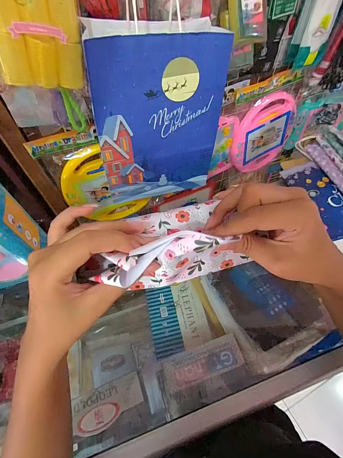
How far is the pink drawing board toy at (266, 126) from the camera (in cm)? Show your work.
Edges: (288, 92), (237, 170)
Physical size: about 34.3 cm
Size in the image = sqrt((288 - 237)^2 + (170 - 92)^2) = 93 px
Focal length: about 220 px
Distance from the camera = focal length * physical size / size in the image = 220 * 34.3 / 93 = 81.1 cm
